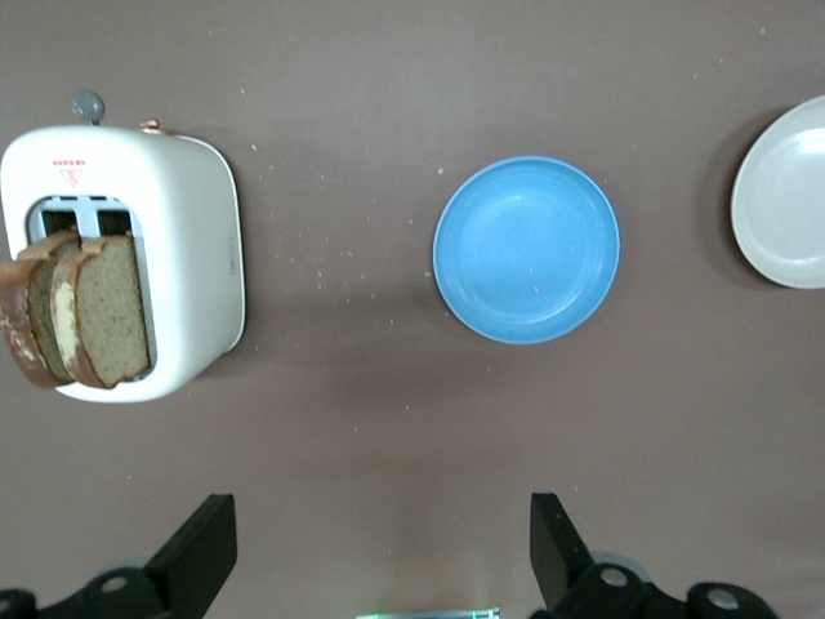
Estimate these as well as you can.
Operator: is the bread seen at <96, 284> down or up from the toaster seen at <147, 183> in the frame
Robot: down
Operator: Which way across the photo must the blue plate seen at <525, 250> be dragged so that it reaches the bread seen at <96, 284>? Answer right or left.
Robot: left
Operator: Which way, left or right, should the blue plate seen at <525, 250> be dragged across the image to reach the toaster seen at <147, 183>?
Robot: left
Operator: Should the gripper move up or down in the image if it needs to get closer to the blue plate seen at <525, 250>?
Robot: up
